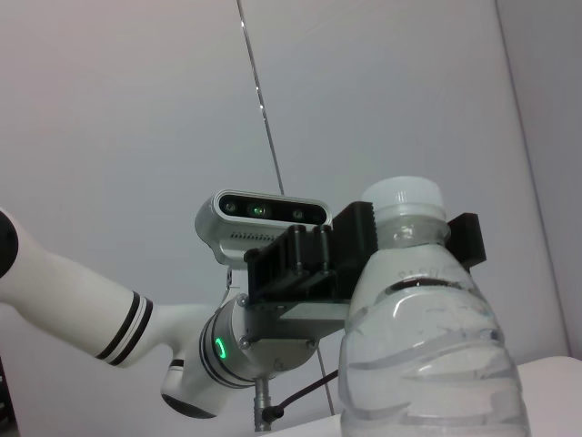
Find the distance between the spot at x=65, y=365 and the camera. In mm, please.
Its depth is about 714 millimeters.

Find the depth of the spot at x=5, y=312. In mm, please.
I'd say 702 millimeters.

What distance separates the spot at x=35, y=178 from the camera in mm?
Roughly 701 millimeters.

